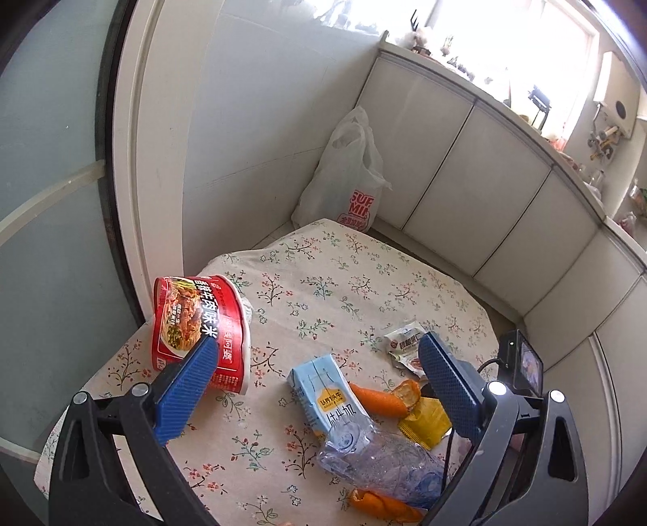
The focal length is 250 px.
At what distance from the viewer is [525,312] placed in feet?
3.03

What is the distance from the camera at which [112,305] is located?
20.5 cm

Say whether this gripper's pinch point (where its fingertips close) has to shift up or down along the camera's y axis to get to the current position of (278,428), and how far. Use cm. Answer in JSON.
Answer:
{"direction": "down", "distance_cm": 12.6}

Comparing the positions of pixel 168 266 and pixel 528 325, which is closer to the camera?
pixel 168 266

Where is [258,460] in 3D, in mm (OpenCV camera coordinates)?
(-58, 182, 180)

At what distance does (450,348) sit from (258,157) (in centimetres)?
54.4

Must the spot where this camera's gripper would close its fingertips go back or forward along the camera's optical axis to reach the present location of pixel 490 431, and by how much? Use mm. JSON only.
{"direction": "back", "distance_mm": 86}

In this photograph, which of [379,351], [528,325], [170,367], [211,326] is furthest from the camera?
[528,325]

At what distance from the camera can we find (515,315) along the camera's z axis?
3.164 feet

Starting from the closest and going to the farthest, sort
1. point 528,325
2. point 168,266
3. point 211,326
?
point 211,326
point 168,266
point 528,325

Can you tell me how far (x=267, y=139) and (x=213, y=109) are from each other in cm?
20.0

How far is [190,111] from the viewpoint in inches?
6.36

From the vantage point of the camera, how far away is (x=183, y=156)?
0.19 m

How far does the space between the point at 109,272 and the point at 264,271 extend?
8.62 inches

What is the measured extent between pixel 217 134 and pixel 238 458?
45.0 centimetres

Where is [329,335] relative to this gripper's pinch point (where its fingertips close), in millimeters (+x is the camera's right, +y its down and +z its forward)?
(14, 53, 187)

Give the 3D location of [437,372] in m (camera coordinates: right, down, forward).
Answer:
(0.048, 0.042, 0.087)

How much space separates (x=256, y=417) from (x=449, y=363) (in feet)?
0.68

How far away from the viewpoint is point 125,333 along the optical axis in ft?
0.78

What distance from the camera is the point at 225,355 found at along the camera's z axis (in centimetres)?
18.9

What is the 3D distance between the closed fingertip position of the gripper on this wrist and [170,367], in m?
0.08

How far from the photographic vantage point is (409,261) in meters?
0.52

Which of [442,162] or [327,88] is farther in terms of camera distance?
[442,162]

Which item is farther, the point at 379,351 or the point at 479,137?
the point at 479,137

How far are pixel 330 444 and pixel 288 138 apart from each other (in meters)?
0.62

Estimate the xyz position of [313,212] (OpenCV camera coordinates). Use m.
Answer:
(-0.021, -0.190, 0.837)

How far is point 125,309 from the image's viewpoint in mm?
229
